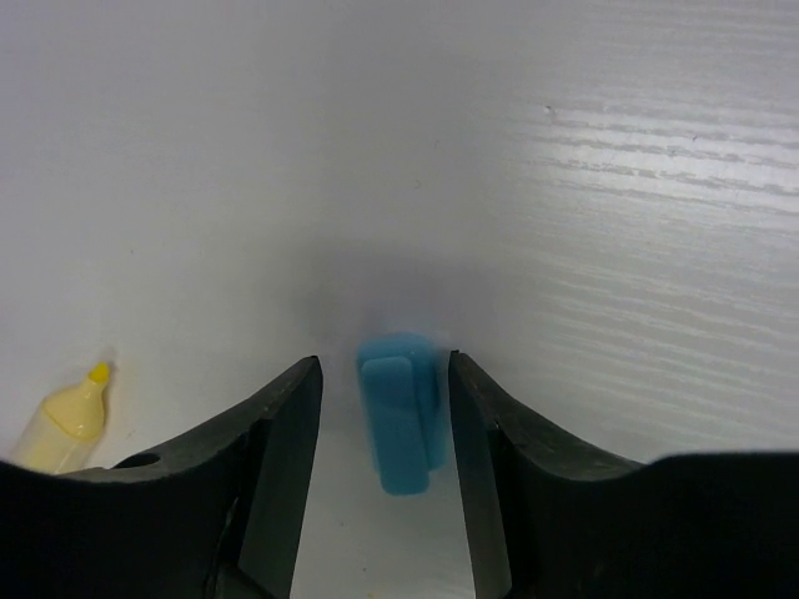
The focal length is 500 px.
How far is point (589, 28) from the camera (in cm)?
13.2
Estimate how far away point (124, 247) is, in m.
0.170
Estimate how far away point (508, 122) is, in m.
0.139
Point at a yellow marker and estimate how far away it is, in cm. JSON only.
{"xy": [69, 426], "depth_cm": 17.2}
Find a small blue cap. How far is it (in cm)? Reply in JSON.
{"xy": [400, 413], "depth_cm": 14.5}
